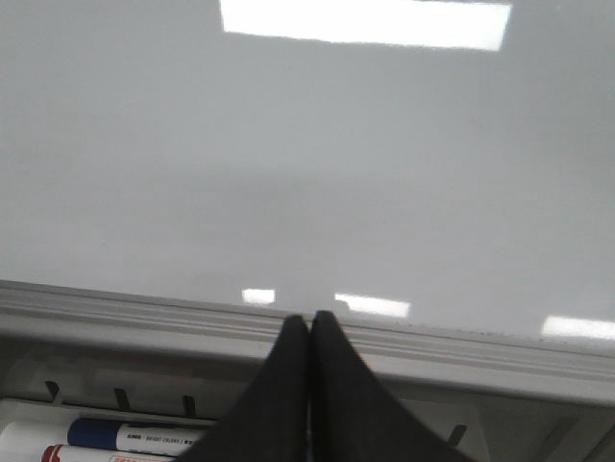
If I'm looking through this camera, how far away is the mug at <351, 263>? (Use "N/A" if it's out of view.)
N/A
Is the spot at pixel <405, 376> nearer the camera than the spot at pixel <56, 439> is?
yep
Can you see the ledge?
yep
